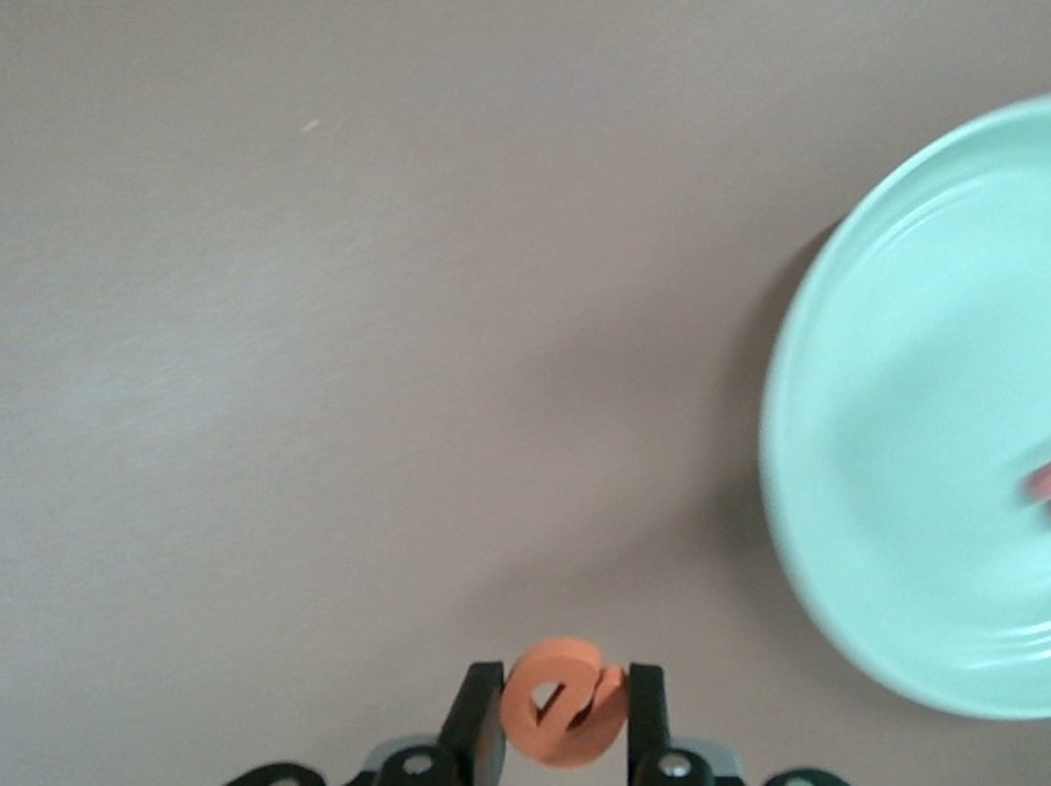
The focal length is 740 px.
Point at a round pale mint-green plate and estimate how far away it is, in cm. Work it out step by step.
Location: (1044, 247)
Edges: (993, 113), (993, 716)
Apparent size = 716 - 113 = 603 px
True size ~ 19.3 cm
Depth = focal length * true size / apparent size = 740 * 19.3 / 603 = 23.7 cm
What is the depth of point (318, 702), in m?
0.248
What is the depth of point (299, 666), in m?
0.246
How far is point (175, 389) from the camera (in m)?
0.229
